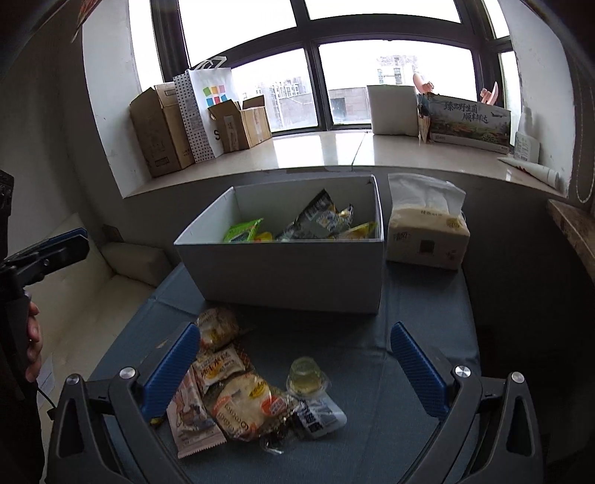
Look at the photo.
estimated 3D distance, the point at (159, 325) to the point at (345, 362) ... 31.4 cm.
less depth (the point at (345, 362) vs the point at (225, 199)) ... The point at (345, 362).
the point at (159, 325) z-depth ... 34.1 cm.
